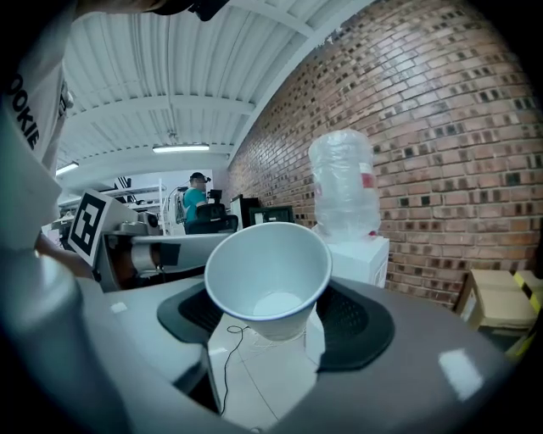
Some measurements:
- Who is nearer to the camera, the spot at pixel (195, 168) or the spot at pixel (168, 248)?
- The spot at pixel (168, 248).
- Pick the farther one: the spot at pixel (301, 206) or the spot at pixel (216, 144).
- The spot at pixel (216, 144).
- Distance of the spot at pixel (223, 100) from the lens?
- 1.55 m.
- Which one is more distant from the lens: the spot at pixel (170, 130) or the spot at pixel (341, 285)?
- The spot at pixel (170, 130).
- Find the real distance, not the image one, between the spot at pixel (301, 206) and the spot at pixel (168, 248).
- 1.10 m.
